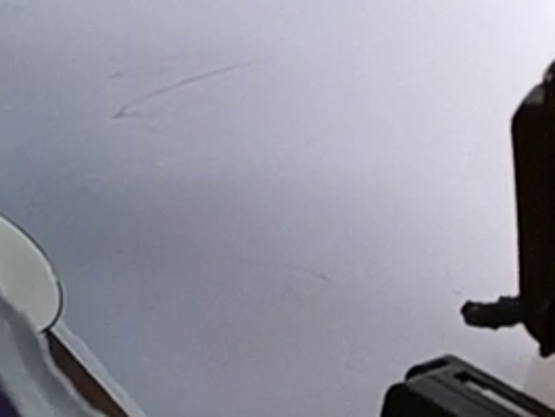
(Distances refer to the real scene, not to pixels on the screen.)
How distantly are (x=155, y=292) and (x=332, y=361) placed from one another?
16.6 cm

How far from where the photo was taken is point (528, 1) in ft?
1.655

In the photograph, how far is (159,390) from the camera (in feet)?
2.050

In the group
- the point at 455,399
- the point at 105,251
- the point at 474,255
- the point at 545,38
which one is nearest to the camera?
the point at 455,399

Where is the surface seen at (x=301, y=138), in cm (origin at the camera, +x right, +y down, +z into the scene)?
(1.9, -5.5, 55.6)

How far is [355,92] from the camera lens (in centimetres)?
54.1

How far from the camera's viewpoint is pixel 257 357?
0.603m

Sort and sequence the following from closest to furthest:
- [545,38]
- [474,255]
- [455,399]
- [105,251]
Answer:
[455,399] → [545,38] → [474,255] → [105,251]

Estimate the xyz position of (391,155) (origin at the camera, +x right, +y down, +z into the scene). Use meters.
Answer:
(0.089, -0.043, 0.548)

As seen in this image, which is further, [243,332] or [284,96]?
[243,332]

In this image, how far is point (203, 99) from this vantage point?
56.0 cm

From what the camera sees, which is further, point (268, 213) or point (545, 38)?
point (268, 213)

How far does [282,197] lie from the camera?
568mm

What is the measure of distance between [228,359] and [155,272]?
10.1 cm

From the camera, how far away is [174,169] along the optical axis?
1.891 ft

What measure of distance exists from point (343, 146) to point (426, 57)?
9.6 centimetres

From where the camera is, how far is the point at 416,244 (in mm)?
561

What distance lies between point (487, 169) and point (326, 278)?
0.521ft

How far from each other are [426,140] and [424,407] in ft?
1.357

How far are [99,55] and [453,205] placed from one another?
310 mm

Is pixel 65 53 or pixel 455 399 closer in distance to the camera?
pixel 455 399

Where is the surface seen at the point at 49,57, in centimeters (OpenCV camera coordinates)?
(-18.9, -13.3, 57.0)

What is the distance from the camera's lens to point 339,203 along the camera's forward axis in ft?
1.848
